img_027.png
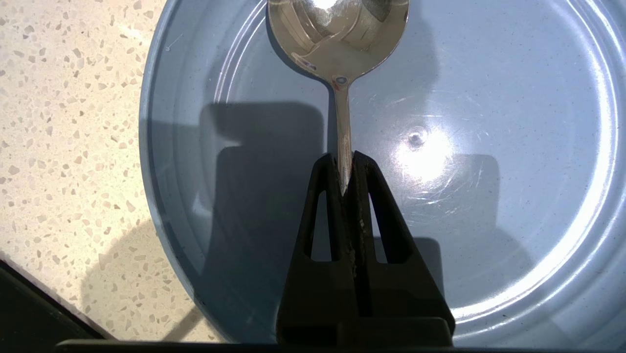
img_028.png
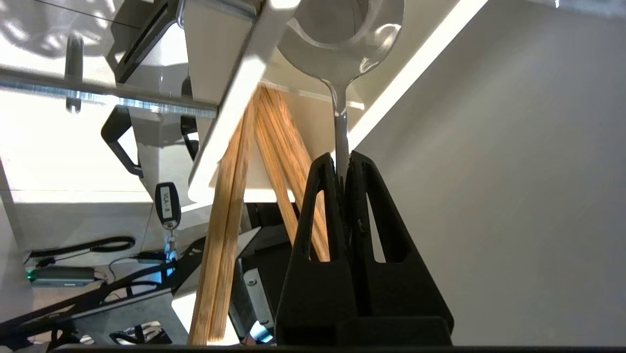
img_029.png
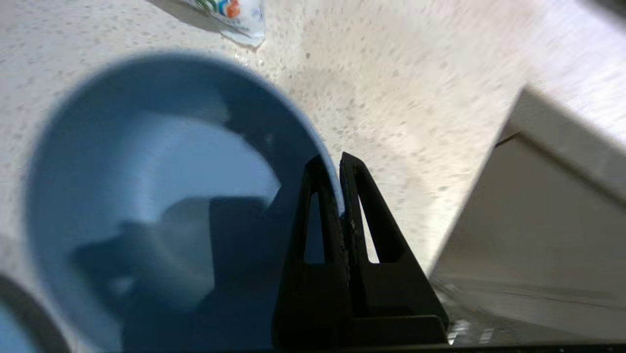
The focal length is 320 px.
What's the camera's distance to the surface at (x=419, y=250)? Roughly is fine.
186 mm
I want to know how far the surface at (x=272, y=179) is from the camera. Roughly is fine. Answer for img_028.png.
193 mm
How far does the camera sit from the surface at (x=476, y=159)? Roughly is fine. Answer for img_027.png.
130 mm
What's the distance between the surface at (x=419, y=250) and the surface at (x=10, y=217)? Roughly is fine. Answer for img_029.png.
231 mm
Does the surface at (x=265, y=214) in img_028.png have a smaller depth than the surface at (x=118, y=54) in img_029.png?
no
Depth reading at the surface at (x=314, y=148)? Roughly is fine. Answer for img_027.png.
137 mm
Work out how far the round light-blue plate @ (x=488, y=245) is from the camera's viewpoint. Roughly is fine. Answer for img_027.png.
133 mm
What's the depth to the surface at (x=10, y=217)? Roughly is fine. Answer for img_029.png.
174 mm
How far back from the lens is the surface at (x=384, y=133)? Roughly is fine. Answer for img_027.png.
133 mm
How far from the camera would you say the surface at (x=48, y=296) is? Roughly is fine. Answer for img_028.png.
1163 mm
